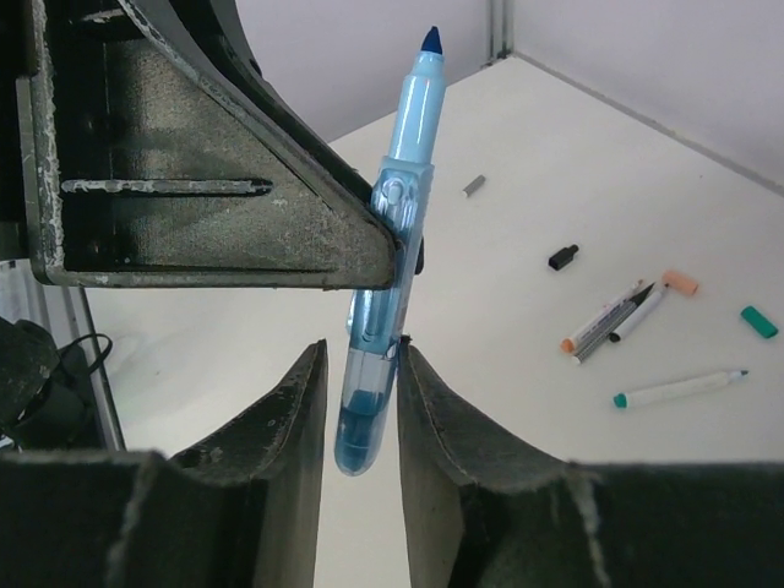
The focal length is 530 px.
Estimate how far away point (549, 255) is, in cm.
55.5
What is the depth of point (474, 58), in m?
0.86
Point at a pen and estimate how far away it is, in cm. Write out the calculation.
Pixel: (708, 382)
Edges: (614, 403), (748, 374)
Span in the image = √((748 - 614)² + (403 - 374)²) = 137 px
True span ≈ 11.6 cm
Distance = focal length × true span / span in the image = 530 × 11.6 / 137 = 44.9 cm
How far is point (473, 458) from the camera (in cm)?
7.4
